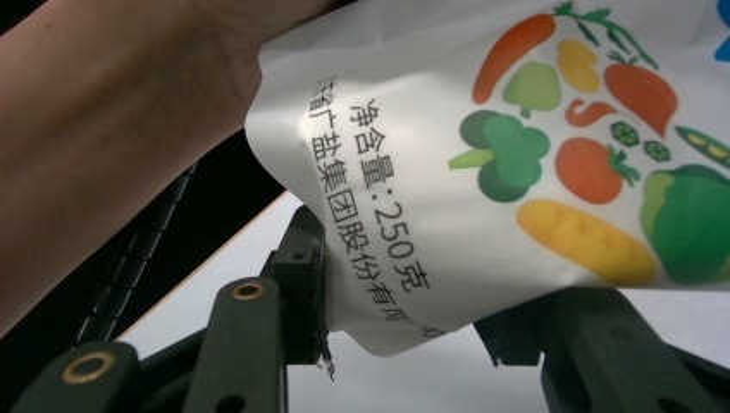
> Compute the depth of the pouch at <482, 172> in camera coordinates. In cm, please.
Around 6.6 centimeters
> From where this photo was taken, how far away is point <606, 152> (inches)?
Around 2.5 inches
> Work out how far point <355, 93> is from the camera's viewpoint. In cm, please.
Around 7.4 centimeters
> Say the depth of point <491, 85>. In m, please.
Around 0.067 meters
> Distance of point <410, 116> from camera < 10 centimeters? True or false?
True
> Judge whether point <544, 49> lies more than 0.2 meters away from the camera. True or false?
False
